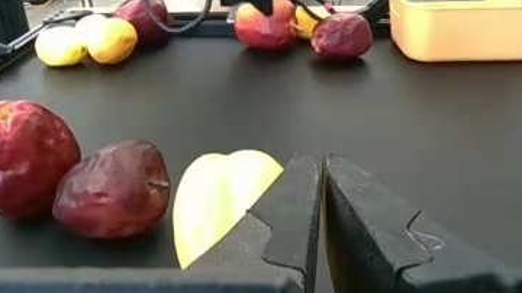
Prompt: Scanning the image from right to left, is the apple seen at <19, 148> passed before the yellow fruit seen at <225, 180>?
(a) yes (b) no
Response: b

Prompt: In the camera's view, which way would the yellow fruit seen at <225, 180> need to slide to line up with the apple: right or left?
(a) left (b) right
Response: a

